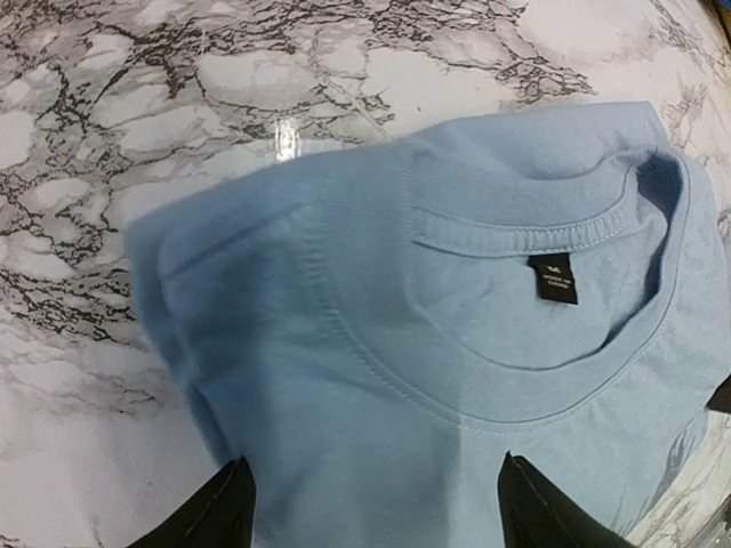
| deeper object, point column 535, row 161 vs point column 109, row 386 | point column 535, row 161 |
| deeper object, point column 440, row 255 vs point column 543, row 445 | point column 543, row 445 |
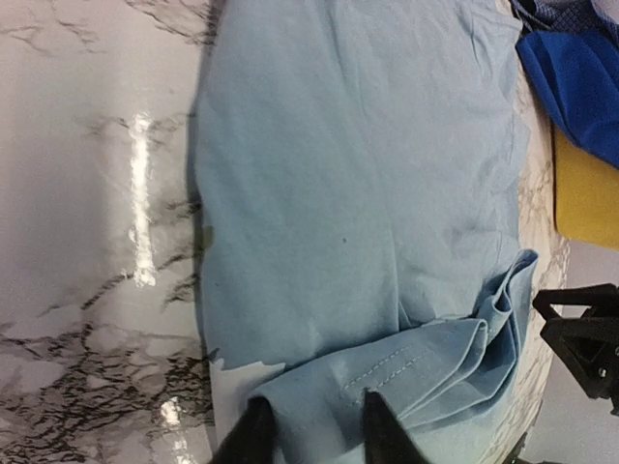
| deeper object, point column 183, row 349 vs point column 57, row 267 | point column 183, row 349 |
